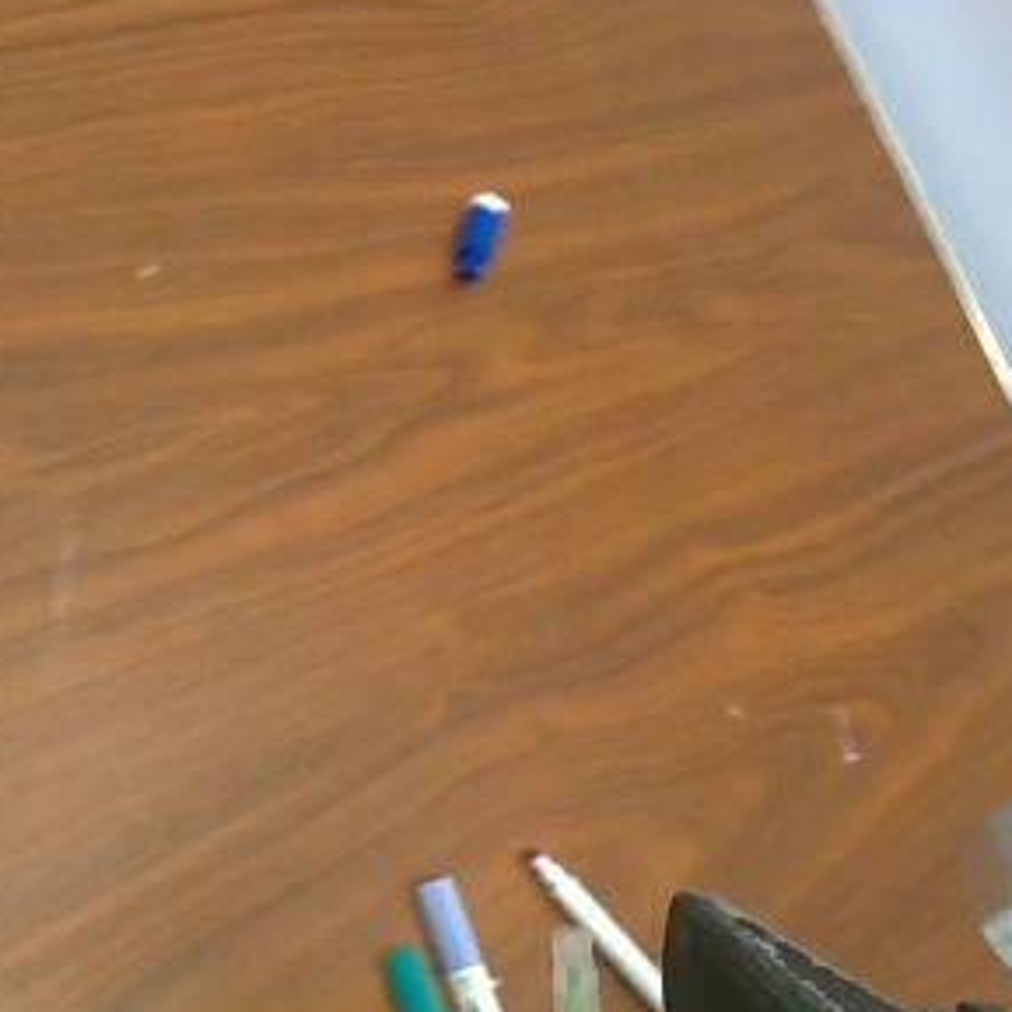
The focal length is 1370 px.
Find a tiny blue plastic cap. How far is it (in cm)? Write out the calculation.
Position in the image: (481, 236)
Edge pixels: (468, 285), (491, 193)
Span in the image = √((491 − 468)² + (285 − 193)²) = 95 px
Actual span ≈ 3.8 cm
Depth = focal length × actual span ÷ span in the image = 1370 × 3.8 ÷ 95 = 54.8 cm
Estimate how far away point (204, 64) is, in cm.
50.8
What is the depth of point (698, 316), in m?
0.600
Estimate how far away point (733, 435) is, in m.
0.589
